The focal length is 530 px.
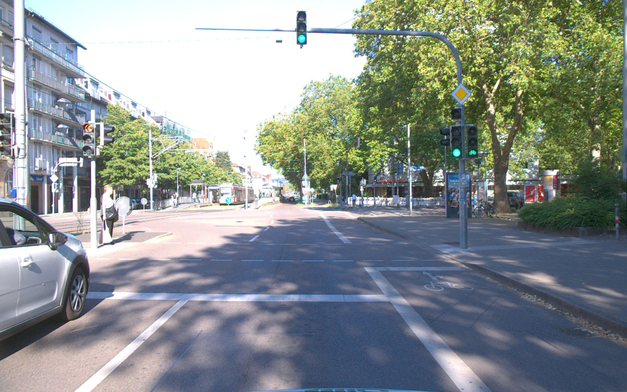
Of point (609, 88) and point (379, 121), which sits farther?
point (379, 121)

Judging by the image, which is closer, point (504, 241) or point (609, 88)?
point (504, 241)

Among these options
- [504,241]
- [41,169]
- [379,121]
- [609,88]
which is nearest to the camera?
[504,241]

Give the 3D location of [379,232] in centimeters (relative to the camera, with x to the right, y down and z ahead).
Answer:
(259, 161, 2226)

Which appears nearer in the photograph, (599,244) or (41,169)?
(599,244)

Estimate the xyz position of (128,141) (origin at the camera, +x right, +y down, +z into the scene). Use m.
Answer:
(-25.80, -6.66, 71.53)

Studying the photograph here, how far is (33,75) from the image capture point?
2025 inches

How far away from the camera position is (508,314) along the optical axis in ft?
22.9

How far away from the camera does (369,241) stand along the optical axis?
17.4m

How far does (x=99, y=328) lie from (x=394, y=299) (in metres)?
4.03

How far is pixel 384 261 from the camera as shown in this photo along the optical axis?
12058mm

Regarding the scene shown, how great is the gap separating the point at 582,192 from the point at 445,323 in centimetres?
1367

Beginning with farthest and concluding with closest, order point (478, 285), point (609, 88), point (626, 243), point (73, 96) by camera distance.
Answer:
point (73, 96) > point (609, 88) > point (626, 243) > point (478, 285)

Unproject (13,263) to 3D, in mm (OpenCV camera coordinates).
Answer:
(-2778, 615, 4794)

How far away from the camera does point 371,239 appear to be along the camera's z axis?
59.4 ft

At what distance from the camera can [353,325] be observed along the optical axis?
21.1ft

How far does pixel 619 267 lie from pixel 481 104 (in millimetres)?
32548

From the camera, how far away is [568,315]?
7.00 meters

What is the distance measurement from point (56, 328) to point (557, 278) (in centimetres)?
760

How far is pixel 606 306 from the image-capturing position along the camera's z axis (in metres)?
6.75

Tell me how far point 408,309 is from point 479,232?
12408mm

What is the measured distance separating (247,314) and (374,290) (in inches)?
101

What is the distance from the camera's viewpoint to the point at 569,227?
656 inches
